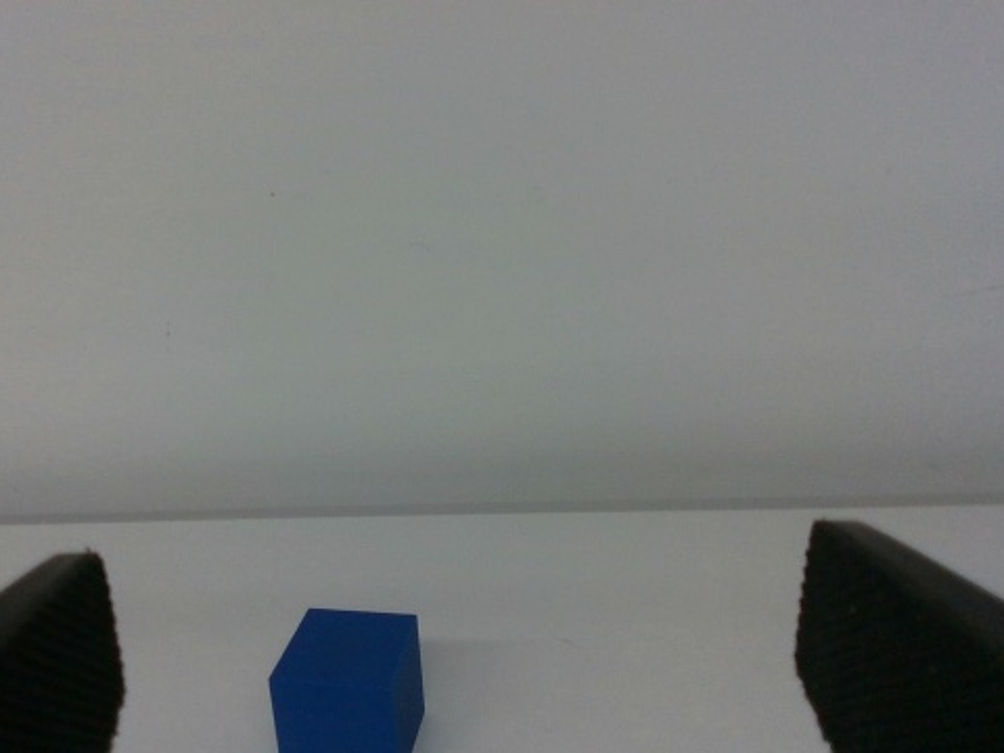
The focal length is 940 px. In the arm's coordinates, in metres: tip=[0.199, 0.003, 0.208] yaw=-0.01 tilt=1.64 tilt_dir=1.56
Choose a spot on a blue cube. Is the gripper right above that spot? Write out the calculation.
Blue cube: at (350, 680)
Where the gripper would land: below the picture
Gap right in the picture ~ -0.042 m
Gap up in the picture ~ 0.220 m
Picture right, in the arm's axes = (cos(yaw), sin(yaw)) = (cos(-0.01), sin(-0.01)) = (1.000, -0.010)
Picture up, in the arm's axes = (-sin(yaw), cos(yaw)) = (0.010, 1.000)
Move = gap right * picture right + gap up * picture up = -0.042 * (1.000, -0.010) + 0.220 * (0.010, 1.000) = (-0.040, 0.220) m
Target = tip + move = (0.199, 0.003) + (-0.040, 0.220) = (0.159, 0.223) m
Distance to move = sqrt((-0.040)**2 + 0.220**2) = 0.224 m
Lined up (within 0.02 m)? 0.224 >= 0.02, so no
